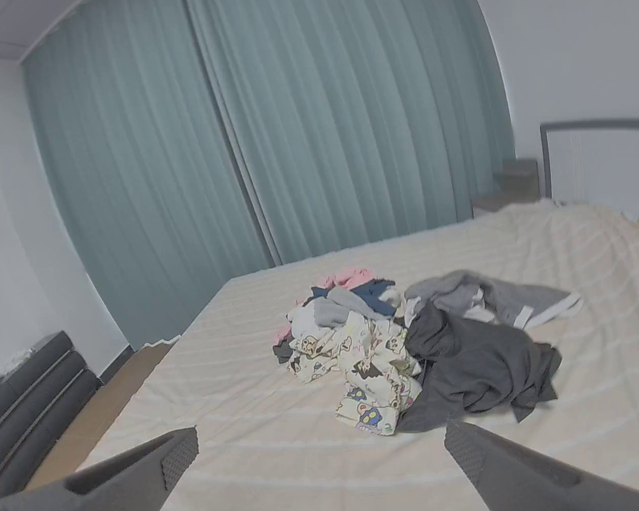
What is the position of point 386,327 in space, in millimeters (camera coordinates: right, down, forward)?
(163, 170, 611)

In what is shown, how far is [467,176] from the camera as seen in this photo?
158.9 cm

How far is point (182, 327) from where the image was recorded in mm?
2016

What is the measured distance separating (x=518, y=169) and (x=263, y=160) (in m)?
1.569

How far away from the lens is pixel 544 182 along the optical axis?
4.236 ft

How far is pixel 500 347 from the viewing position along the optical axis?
0.364 m

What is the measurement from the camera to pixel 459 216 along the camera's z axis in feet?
5.462

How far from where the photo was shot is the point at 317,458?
0.372 metres

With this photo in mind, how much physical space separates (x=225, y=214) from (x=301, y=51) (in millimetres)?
1111

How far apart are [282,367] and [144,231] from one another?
1689mm

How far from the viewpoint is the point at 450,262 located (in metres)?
0.928

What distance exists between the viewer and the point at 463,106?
1449 millimetres

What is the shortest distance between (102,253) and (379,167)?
2.172 m

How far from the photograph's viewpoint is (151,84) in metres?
1.430

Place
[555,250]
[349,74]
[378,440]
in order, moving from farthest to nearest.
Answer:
[349,74], [555,250], [378,440]

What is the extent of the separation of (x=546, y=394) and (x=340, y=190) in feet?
4.867

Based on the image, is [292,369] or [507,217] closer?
[292,369]

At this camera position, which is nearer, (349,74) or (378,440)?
(378,440)

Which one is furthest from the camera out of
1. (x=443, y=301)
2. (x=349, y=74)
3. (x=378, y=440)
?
(x=349, y=74)

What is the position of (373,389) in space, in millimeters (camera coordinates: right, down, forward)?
(100, 240, 439)

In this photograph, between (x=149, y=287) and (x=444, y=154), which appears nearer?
(x=444, y=154)

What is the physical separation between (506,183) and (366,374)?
5.695ft

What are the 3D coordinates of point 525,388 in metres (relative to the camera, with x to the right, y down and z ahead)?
(0.309, 0.185, 0.300)
